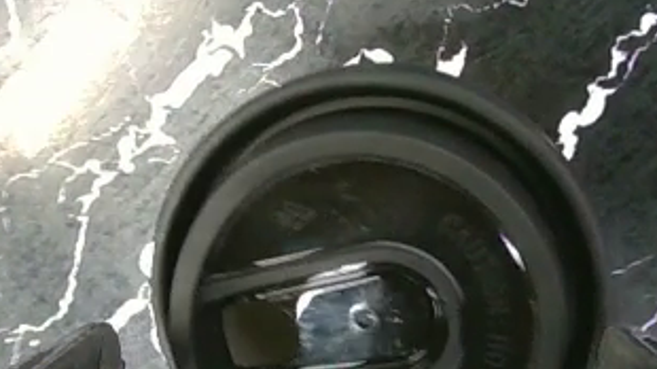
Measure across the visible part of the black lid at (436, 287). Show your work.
Real size: about 8.4 cm
Edges: (155, 287), (600, 287)
Size in pixels = 600 - 155 = 445 px
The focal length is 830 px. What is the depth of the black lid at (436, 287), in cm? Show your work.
Distance from the camera = focal length * real size / size in pixels = 830 * 8.4 / 445 = 15.7 cm
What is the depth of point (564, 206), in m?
0.147
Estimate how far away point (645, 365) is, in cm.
12.4
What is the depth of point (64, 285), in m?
0.271
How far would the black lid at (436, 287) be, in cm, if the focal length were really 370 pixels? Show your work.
Distance from the camera = focal length * real size / size in pixels = 370 * 8.4 / 445 = 7.0 cm
